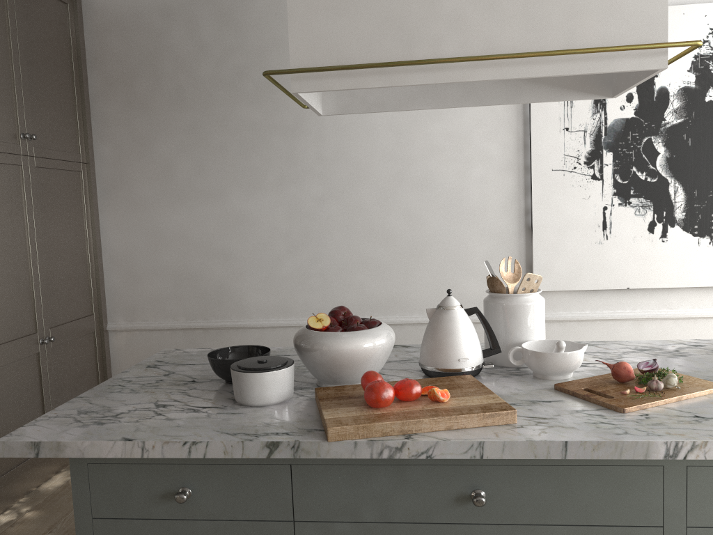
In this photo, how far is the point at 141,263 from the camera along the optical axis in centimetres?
331

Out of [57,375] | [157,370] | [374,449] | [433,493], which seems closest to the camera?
[374,449]

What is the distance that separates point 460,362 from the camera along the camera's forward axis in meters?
1.61

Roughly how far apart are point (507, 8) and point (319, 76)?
1.58 feet

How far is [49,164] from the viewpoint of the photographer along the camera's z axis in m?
2.92

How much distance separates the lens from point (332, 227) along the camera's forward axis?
125 inches

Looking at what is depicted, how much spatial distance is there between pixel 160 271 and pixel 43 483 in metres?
1.14

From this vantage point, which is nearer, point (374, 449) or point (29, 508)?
point (374, 449)

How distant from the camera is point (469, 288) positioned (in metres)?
3.13

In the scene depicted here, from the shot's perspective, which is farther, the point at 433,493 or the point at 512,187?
the point at 512,187

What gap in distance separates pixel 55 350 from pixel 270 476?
78.8 inches

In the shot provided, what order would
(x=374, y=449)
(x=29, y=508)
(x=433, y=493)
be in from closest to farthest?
(x=374, y=449) < (x=433, y=493) < (x=29, y=508)

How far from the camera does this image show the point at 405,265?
10.3ft

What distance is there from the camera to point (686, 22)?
286 centimetres

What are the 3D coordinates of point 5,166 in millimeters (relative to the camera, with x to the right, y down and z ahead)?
(-1492, -431, 2628)

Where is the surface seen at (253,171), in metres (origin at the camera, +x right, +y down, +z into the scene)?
(-0.53, -0.49, 3.19)

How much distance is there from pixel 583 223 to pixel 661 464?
1895 mm

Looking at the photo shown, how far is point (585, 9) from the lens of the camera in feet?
4.77

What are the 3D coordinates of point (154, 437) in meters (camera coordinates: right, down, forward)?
(-0.43, 0.36, 1.31)

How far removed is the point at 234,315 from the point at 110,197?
0.92 m

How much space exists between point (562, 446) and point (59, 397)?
255 cm

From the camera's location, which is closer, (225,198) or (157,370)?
(157,370)

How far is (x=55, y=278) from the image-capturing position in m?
2.95
